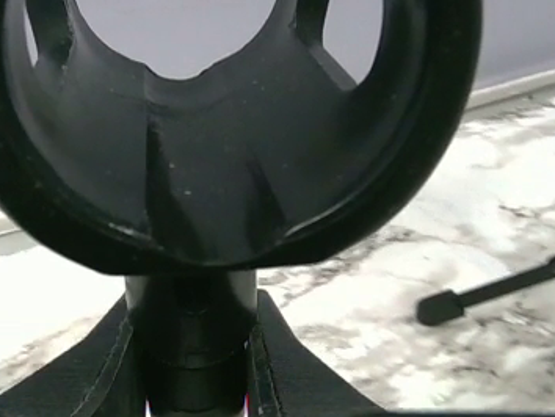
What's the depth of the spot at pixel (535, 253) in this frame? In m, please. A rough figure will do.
~0.35 metres
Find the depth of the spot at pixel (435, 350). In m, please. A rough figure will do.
~0.30 metres
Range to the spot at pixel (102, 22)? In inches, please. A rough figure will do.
~12 inches
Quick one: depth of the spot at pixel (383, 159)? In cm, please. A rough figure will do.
~7 centimetres
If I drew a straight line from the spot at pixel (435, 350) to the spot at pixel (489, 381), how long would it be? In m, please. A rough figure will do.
~0.03 metres
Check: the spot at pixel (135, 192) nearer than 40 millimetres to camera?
no
